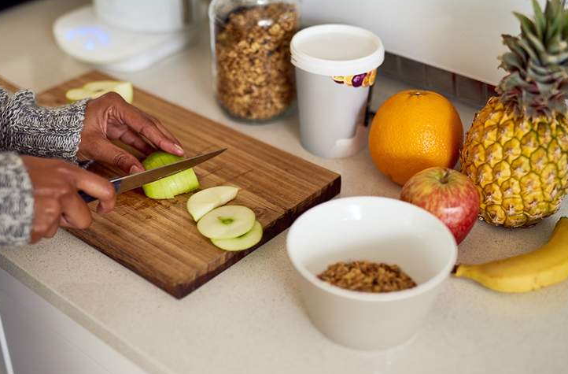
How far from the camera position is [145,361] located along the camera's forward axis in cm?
69

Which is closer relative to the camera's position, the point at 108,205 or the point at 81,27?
the point at 108,205

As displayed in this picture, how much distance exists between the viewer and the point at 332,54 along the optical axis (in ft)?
3.12

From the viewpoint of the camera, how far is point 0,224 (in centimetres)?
66

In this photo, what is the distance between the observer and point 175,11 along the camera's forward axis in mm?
1242

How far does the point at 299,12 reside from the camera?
1.04 meters

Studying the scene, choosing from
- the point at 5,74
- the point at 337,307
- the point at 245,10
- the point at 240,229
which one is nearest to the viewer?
the point at 337,307

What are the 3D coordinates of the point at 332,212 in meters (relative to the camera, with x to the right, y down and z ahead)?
(0.05, 0.03, 0.76)

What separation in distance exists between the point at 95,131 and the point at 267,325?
0.38 metres

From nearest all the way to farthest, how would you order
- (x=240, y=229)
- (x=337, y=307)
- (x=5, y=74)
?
(x=337, y=307) → (x=240, y=229) → (x=5, y=74)

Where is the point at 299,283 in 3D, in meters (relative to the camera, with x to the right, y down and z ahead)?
(0.02, 0.10, 0.71)

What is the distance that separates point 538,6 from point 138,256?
0.51 metres

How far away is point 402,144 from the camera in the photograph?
0.88 meters

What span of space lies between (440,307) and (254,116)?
0.45 meters

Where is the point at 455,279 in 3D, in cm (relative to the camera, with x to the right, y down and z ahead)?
(20, 11, 79)

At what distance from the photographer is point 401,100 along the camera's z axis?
0.89 m

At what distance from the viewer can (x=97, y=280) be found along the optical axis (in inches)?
30.7

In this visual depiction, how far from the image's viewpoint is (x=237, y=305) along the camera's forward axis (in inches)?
29.5

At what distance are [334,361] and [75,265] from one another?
1.09ft

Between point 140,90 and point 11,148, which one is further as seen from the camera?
point 140,90

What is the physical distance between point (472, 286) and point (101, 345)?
1.42 ft

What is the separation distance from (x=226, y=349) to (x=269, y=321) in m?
0.06

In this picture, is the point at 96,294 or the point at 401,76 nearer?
the point at 96,294
